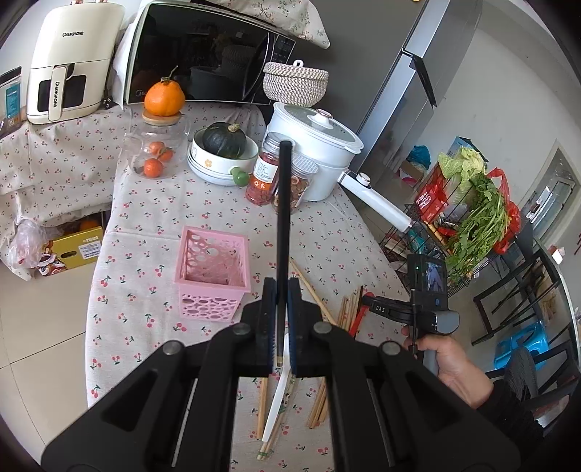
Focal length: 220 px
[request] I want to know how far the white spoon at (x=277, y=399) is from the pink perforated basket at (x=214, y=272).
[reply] 19.0 centimetres.
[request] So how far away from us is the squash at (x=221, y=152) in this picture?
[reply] 42.7 centimetres.
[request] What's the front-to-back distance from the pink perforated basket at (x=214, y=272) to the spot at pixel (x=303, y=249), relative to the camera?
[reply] 13.5 centimetres.
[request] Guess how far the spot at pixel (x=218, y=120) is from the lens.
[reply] 61.4 centimetres.
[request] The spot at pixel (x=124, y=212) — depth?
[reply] 31.6 centimetres.
